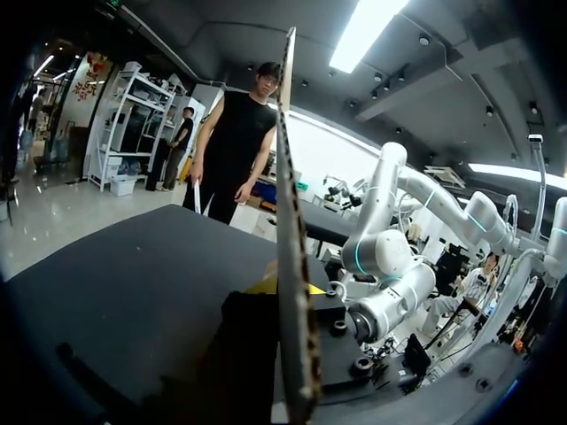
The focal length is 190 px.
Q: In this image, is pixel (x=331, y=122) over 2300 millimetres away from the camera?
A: Yes
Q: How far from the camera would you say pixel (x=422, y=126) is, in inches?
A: Approximately 126.1 inches.
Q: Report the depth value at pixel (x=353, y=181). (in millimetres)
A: It's about 4816 millimetres away.
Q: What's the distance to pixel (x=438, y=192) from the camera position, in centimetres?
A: 44.4 centimetres or so.
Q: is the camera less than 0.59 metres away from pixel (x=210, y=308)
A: Yes
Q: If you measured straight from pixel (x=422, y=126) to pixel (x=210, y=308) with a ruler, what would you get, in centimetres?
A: Straight line: 490.8 centimetres.
